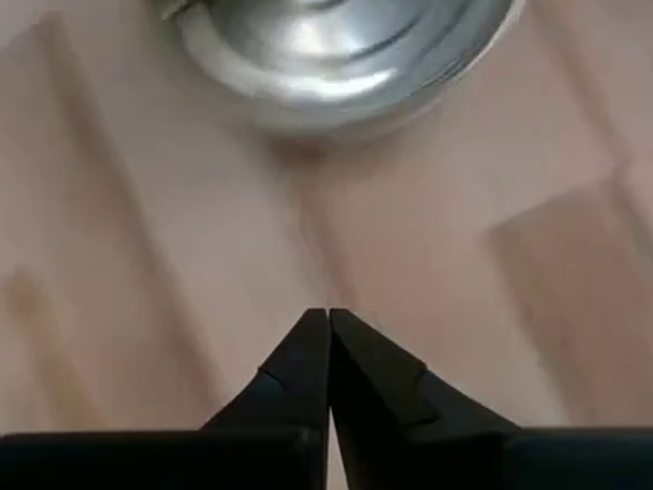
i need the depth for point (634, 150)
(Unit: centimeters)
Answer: 13.5 cm.
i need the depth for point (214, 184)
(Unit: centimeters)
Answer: 14.7 cm.
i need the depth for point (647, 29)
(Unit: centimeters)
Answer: 13.4 cm.
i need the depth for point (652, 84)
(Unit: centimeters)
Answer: 13.4 cm.
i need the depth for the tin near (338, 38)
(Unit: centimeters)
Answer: 13.7 cm.
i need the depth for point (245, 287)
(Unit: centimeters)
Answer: 14.7 cm.
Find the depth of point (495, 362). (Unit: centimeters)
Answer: 14.1 cm.
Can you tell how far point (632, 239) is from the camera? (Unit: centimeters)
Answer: 13.6 cm.
